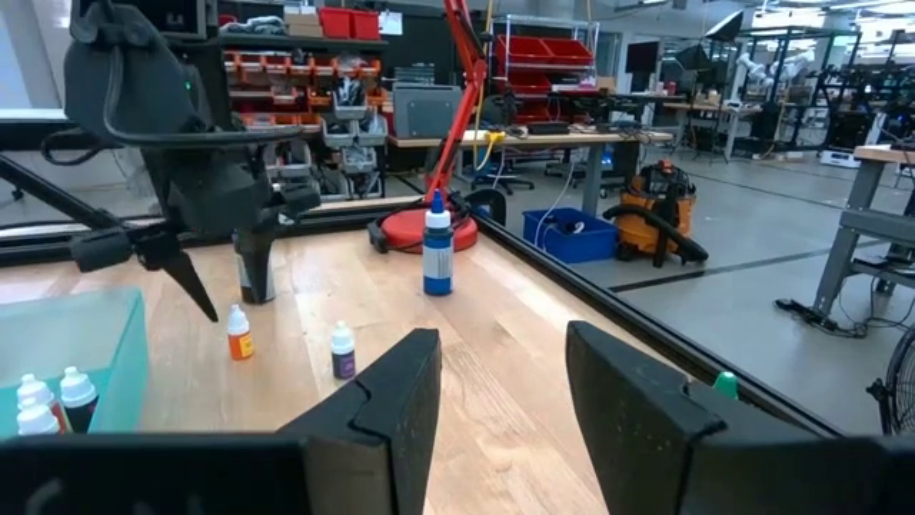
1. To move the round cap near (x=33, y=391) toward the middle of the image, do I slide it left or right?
Right.
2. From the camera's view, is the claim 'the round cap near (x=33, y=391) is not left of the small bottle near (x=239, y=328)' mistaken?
Yes.
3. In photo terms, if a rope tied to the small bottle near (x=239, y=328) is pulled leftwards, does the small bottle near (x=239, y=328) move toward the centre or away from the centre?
Away from the centre.
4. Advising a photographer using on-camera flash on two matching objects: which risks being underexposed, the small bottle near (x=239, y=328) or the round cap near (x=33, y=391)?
The small bottle.
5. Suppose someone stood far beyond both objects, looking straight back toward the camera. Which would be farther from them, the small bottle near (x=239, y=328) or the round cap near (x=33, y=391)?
The round cap.
